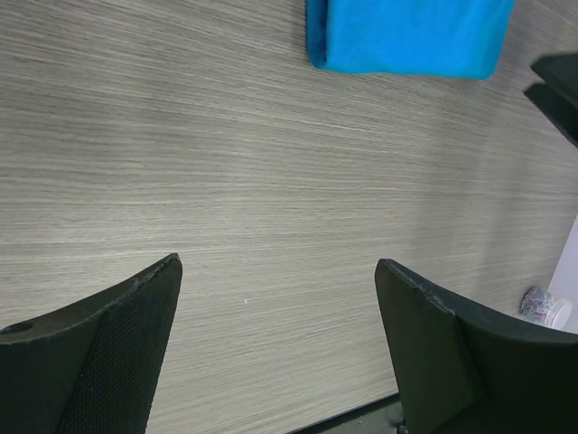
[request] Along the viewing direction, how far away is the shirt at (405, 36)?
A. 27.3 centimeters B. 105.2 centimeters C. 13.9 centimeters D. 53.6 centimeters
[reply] A
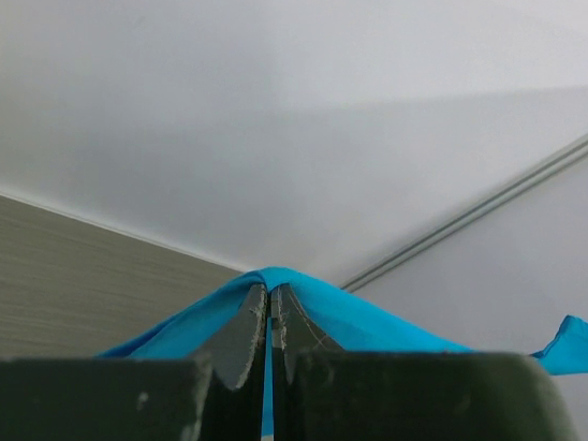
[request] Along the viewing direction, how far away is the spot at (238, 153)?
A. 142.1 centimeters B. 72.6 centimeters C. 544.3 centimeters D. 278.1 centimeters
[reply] B
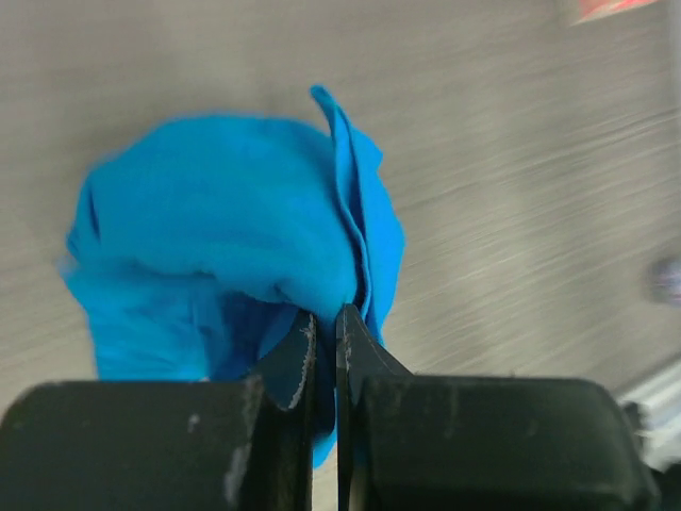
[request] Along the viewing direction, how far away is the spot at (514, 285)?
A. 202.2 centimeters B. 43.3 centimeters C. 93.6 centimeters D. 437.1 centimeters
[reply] B
